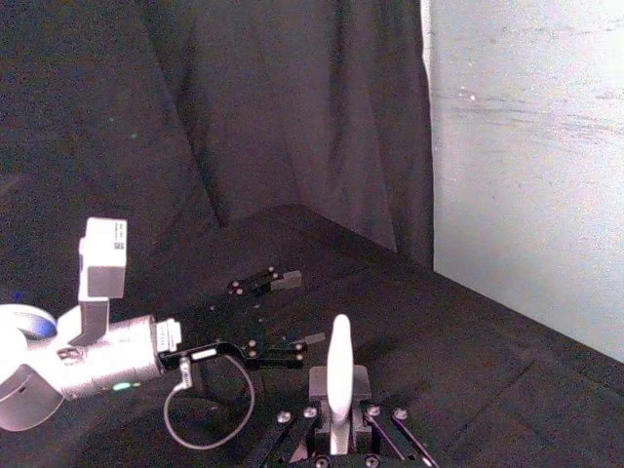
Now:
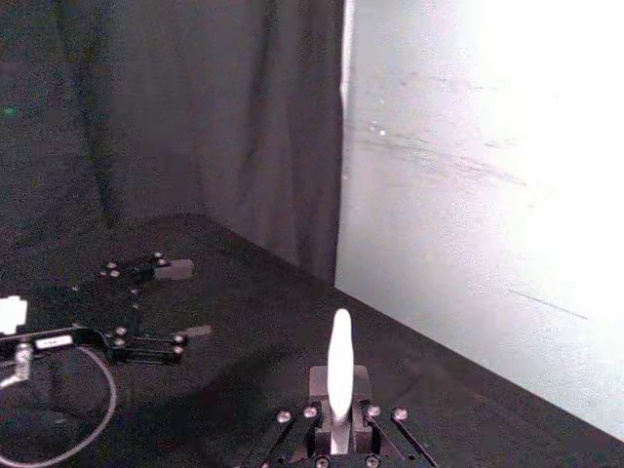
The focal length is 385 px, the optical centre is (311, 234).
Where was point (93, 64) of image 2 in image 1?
[189, 87]
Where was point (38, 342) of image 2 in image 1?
[193, 355]
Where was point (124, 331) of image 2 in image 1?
[254, 343]
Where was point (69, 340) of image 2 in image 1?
[214, 352]
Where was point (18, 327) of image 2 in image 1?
[177, 345]
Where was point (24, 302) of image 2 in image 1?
[178, 324]
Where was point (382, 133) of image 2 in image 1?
[473, 98]
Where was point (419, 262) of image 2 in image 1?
[524, 230]
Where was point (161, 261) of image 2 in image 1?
[274, 275]
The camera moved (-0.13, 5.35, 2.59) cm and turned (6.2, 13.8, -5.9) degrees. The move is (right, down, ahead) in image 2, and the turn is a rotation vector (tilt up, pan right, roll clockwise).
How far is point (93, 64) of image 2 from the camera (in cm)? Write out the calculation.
In image 1: (189, 87)
Lens distortion: small
Without the rotation = (189, 87) rotated by (-6.2, -13.8, 5.9) degrees = (99, 103)
Shift in y = 103 − 64 = 39 px
Pixels from centre = 103 − 234 = -131 px
Depth = (focal length × move down − pixels from centre × move ahead) ÷ shift = (385 × 5.35 − (-131) × 2.59) ÷ 39 = (2059.75 − (-339.29)) ÷ 39 = 2399.04 ÷ 39 = 61.5 cm
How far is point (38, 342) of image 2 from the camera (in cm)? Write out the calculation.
In image 1: (193, 355)
Lens distortion: small
Without the rotation = (193, 355) rotated by (-6.2, -13.8, 5.9) degrees = (56, 400)
Shift in y = 400 − 342 = 58 px
Pixels from centre = 400 − 234 = 166 px
Depth = (focal length × move down − pixels from centre × move ahead) ÷ shift = (385 × 5.35 − 166 × 2.59) ÷ 58 = (2059.75 − 429.94) ÷ 58 = 1629.81 ÷ 58 = 28.1 cm
